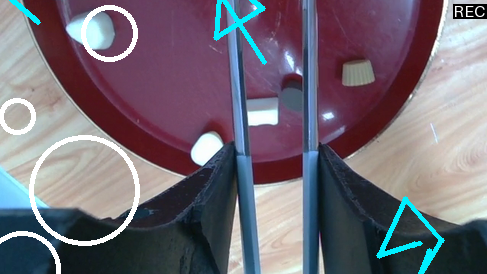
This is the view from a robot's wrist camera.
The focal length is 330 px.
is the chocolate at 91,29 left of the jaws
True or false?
True
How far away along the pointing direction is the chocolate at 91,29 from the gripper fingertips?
12.3 centimetres
